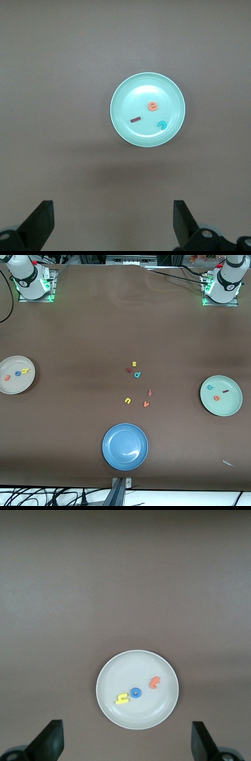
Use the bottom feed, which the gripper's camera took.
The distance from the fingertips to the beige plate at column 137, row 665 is 37.2 centimetres.
